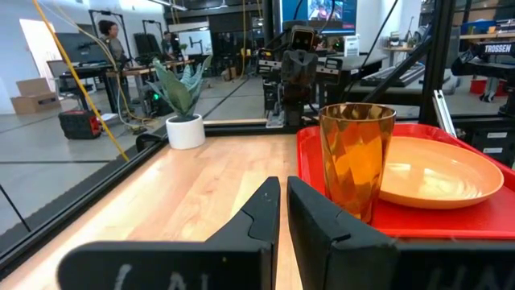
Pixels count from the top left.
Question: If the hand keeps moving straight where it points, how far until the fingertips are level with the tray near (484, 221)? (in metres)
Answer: Approx. 0.200 m

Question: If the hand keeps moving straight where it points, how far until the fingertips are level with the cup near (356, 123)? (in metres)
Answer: Approx. 0.184 m

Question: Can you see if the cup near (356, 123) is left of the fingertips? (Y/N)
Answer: N

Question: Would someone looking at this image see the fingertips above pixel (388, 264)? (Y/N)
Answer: Y

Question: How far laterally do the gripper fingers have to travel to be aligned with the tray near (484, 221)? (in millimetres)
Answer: Right: 294 mm

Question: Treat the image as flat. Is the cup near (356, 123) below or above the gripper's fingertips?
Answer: Above

